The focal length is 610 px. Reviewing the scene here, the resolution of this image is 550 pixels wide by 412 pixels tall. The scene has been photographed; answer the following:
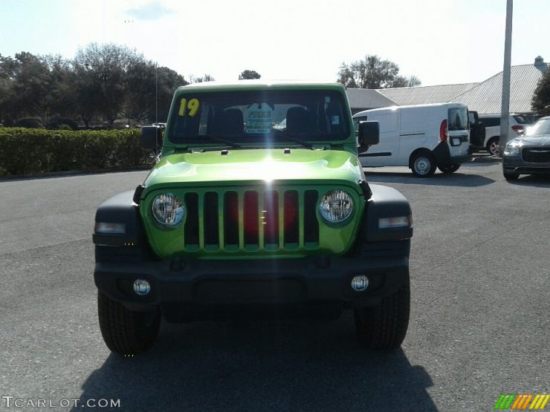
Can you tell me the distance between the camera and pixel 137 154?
24.3 meters

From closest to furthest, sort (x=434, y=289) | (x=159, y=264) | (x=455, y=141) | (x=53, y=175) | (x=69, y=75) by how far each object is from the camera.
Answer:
1. (x=159, y=264)
2. (x=434, y=289)
3. (x=455, y=141)
4. (x=53, y=175)
5. (x=69, y=75)

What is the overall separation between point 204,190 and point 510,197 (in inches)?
394

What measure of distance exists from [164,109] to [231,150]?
55.1m

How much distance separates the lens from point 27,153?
2054 cm

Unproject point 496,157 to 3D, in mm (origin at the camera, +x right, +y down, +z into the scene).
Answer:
(8518, -1861, 23694)

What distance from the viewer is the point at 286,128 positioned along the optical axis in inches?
200

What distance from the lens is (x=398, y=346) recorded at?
4.08m

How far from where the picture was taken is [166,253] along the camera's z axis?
371cm

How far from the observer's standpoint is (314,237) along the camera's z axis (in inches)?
145

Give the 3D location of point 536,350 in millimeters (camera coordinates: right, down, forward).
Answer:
(1772, 975, 4160)

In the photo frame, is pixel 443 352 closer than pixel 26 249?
Yes

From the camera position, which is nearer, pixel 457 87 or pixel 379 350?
pixel 379 350

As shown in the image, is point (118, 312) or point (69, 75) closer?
point (118, 312)

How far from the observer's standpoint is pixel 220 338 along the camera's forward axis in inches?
176

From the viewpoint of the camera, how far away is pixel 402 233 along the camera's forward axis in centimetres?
367

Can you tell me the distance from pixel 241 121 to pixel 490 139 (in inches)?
852

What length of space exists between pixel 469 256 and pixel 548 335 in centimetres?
271

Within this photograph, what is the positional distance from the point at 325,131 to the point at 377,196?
1.35 m

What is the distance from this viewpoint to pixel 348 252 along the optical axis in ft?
12.2

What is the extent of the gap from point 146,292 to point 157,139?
7.37 ft

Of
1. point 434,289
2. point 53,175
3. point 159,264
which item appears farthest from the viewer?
point 53,175

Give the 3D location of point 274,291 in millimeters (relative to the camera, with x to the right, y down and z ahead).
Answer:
(-2, 485, 3484)
